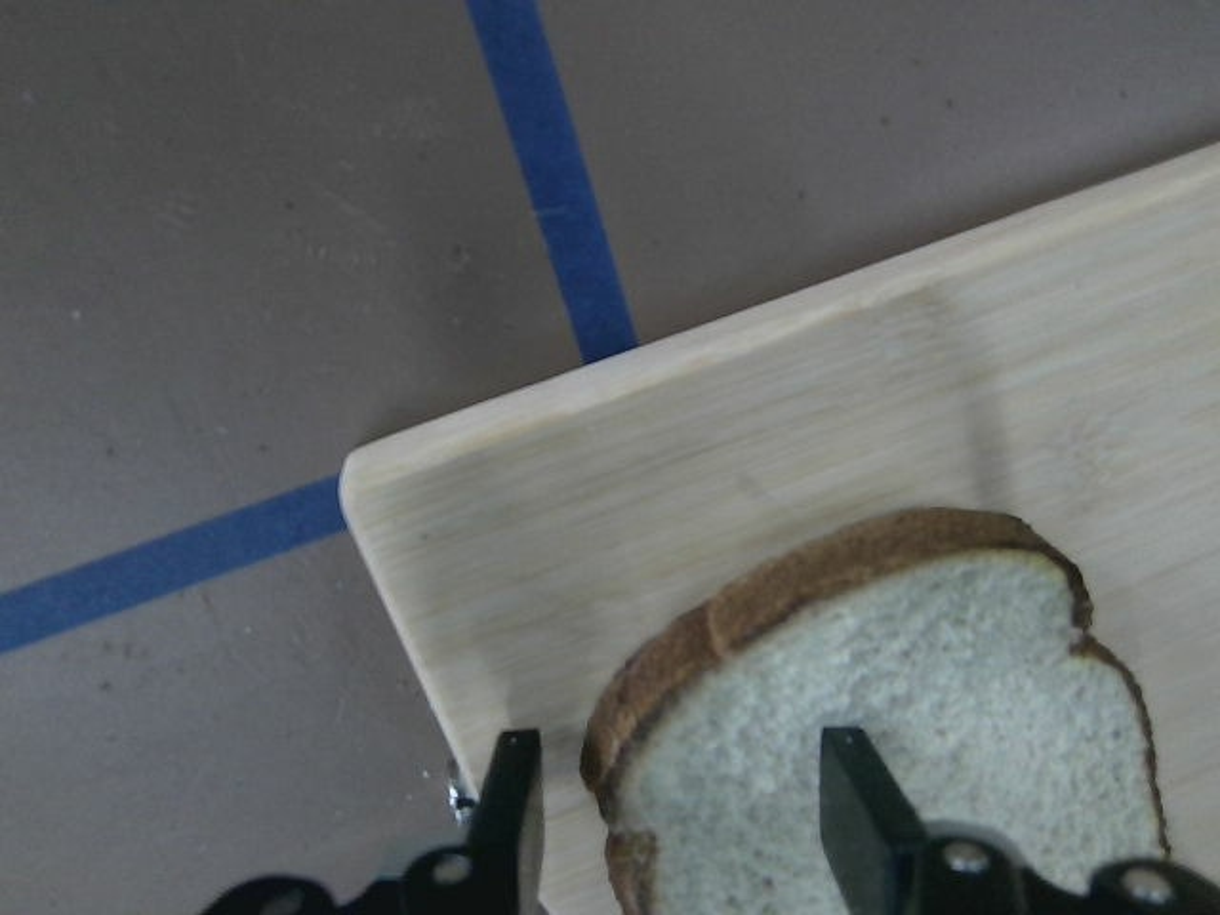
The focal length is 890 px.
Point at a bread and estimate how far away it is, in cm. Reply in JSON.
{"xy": [929, 628], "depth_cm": 14.9}
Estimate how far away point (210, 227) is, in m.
0.132
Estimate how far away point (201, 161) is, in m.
0.129
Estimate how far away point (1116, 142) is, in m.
0.155
